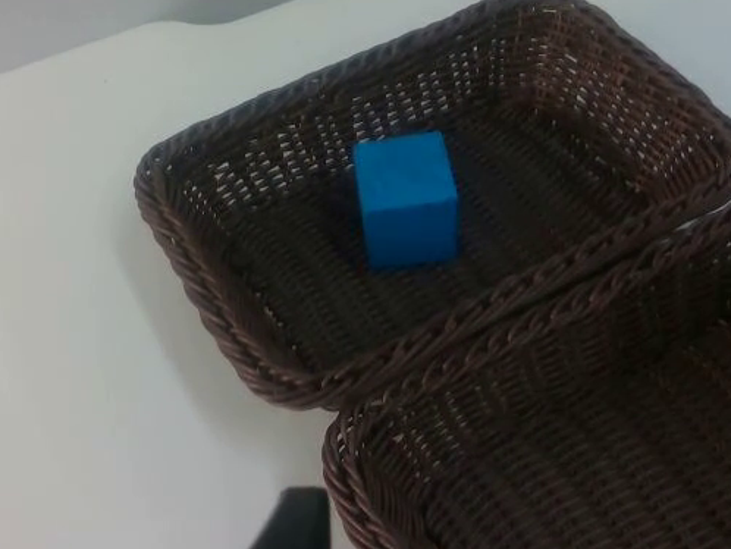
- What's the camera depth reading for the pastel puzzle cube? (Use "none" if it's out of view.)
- none
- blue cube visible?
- yes
